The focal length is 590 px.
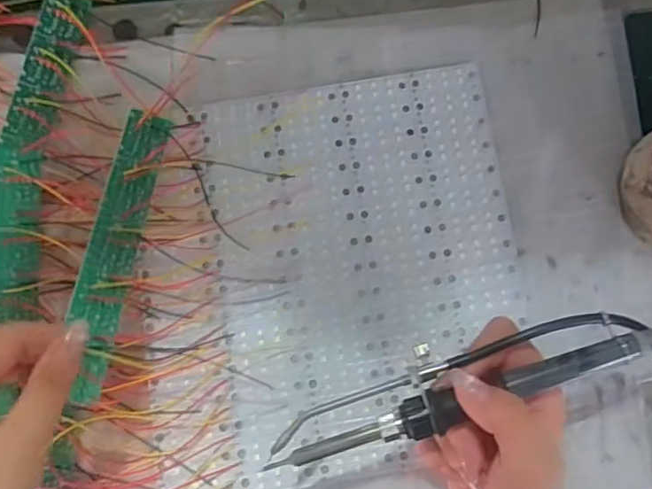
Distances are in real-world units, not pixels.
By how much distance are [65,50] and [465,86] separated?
26.0 centimetres

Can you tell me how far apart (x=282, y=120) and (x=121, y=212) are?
4.45 inches

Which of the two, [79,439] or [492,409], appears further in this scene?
[79,439]

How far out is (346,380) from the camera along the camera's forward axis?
14.03 inches

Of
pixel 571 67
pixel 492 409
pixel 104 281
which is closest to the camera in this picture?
pixel 492 409

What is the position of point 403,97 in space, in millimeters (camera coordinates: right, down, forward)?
(51, -96, 379)

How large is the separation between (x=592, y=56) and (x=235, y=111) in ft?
0.770

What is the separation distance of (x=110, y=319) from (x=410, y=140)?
20.6 cm

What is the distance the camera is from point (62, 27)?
1.290 feet

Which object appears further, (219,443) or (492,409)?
(219,443)

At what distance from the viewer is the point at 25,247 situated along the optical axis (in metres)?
0.362

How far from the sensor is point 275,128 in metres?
0.383

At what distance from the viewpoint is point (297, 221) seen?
0.374 metres

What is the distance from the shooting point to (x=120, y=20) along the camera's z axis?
40.4 centimetres

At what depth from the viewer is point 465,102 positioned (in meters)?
0.374

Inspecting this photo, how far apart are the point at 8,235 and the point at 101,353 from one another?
95mm

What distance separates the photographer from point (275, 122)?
0.383 m

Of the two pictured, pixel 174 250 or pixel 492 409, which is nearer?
pixel 492 409

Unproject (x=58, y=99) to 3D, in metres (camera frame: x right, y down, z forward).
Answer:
(-0.170, -0.093, 0.389)

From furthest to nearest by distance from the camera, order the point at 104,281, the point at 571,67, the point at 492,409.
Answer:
the point at 571,67
the point at 104,281
the point at 492,409

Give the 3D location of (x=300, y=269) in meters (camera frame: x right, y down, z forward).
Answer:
(-0.015, 0.015, 0.368)

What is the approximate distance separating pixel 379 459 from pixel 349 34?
10.49 inches

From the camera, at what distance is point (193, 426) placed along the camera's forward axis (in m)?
0.360
